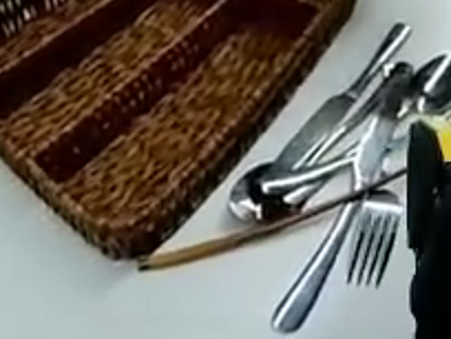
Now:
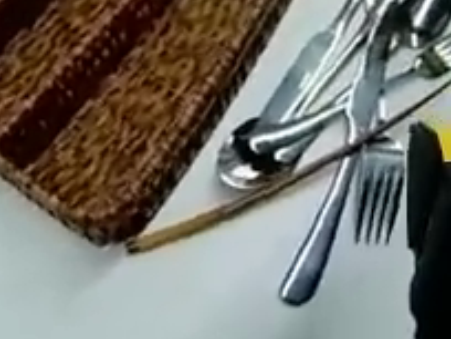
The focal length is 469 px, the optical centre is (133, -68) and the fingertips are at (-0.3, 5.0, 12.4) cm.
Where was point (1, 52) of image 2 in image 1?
[46, 85]
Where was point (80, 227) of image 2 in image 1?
[99, 238]
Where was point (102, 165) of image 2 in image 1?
[126, 190]
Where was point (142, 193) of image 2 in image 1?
[159, 211]
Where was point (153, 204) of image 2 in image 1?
[168, 228]
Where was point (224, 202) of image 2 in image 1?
[232, 232]
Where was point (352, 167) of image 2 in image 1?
[353, 213]
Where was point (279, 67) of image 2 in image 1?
[296, 121]
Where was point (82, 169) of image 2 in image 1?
[108, 193]
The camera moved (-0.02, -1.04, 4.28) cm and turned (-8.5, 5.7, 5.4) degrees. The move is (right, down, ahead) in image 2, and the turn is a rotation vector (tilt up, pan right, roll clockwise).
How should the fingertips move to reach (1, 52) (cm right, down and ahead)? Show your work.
In image 1: (46, 85)
Lens distortion: too large to triangulate
Depth by eye ≈ 34.3 cm
Right of the camera ≈ -10.2 cm
Down from the camera ≈ 9.2 cm
Offset = (right, down, depth) − fingertips = (-10.2, 9.2, 34.3) − (-0.3, 5.0, 12.4) = (-9.9, 4.2, 21.9) cm
Between the fingers? no
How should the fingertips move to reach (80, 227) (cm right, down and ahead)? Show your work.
In image 1: (99, 238)
Lens distortion: too large to triangulate
Depth by eye ≈ 21.3 cm
Right of the camera ≈ -2.8 cm
Down from the camera ≈ 15.6 cm
Offset = (right, down, depth) − fingertips = (-2.8, 15.6, 21.3) − (-0.3, 5.0, 12.4) = (-2.5, 10.6, 8.9) cm
Between the fingers? no
